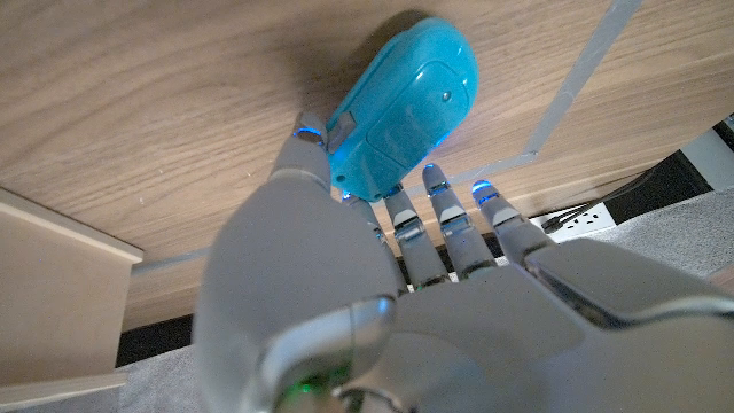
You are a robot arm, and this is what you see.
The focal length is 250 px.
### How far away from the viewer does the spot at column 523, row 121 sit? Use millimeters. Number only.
198

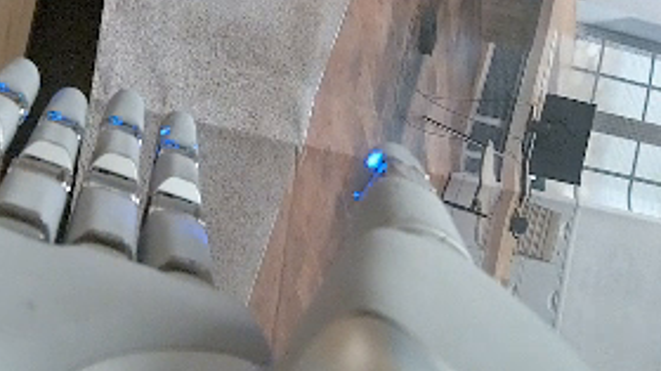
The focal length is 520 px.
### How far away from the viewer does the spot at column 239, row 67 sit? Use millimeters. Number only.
452

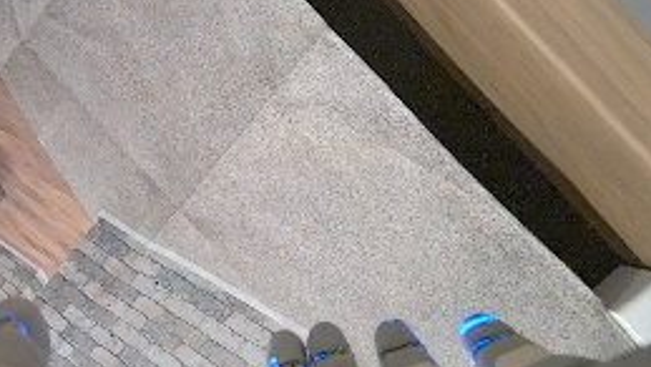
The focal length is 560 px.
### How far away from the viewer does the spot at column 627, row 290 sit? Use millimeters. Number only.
510

